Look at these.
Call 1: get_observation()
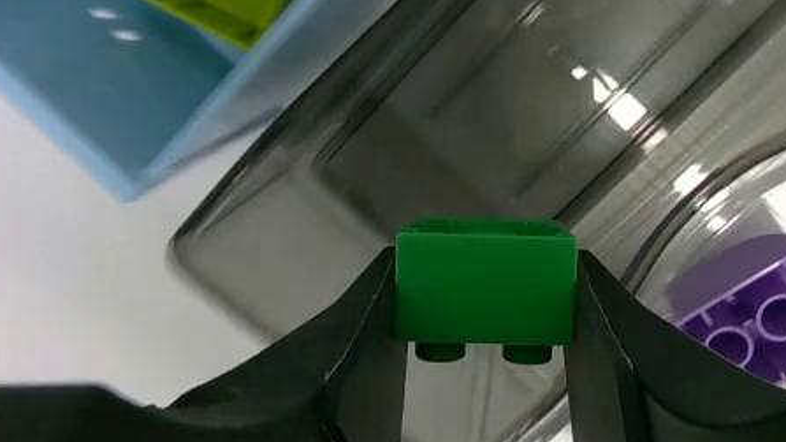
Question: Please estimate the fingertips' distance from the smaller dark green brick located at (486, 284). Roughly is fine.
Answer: 3 cm

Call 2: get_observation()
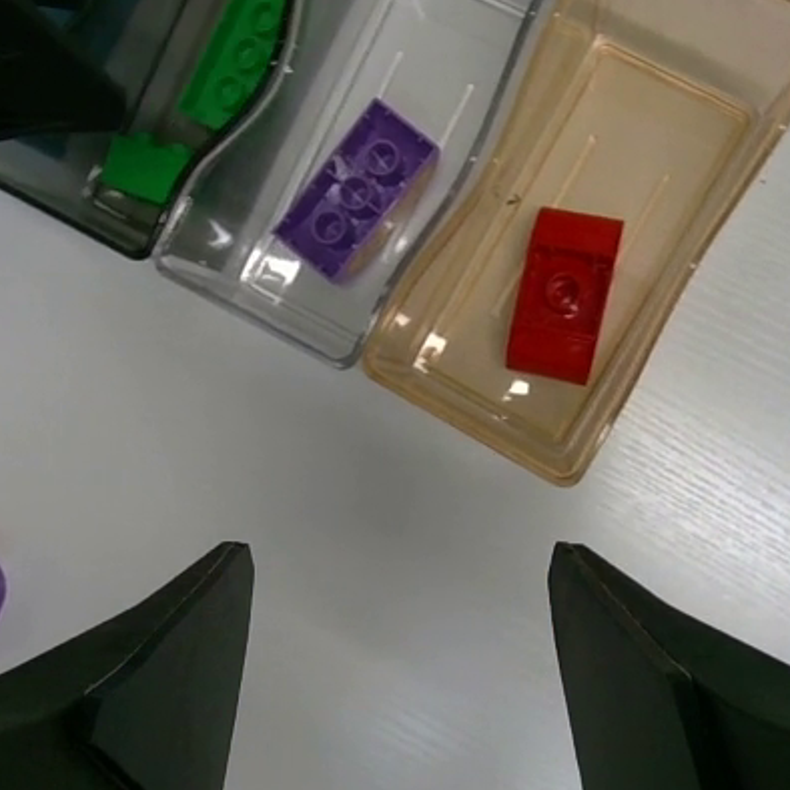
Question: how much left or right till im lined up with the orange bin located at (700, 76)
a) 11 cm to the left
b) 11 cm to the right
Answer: b)

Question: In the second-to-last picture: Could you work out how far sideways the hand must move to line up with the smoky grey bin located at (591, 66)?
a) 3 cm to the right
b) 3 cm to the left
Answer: a)

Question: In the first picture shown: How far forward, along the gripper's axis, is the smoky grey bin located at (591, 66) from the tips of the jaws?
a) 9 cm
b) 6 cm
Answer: b)

